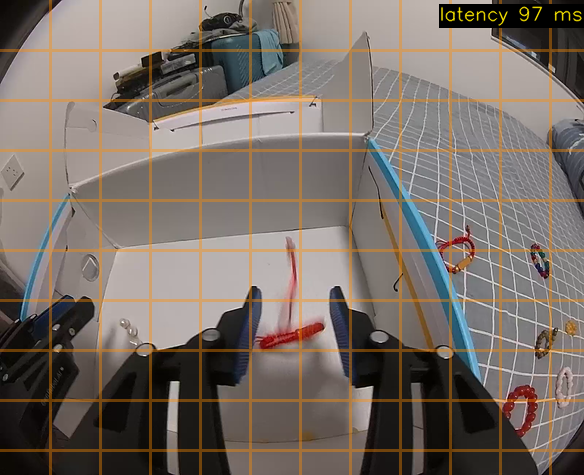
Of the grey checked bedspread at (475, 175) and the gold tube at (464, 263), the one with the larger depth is the grey checked bedspread.
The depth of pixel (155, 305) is 8.0 inches.
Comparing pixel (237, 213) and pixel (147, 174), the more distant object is pixel (237, 213).
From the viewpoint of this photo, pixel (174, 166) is 6.8 inches away.
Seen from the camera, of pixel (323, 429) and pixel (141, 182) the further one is pixel (141, 182).
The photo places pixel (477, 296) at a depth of 7.8 inches.
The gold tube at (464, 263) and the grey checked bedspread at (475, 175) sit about 11.5 inches from each other.
